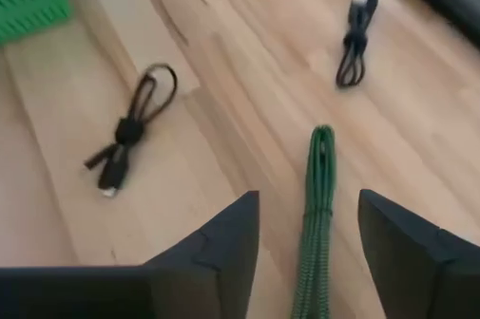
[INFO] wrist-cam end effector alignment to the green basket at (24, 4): Left 22.8 cm / up 8.0 cm
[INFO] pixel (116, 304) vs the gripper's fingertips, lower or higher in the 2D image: Lower
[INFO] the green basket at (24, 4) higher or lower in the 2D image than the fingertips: Higher
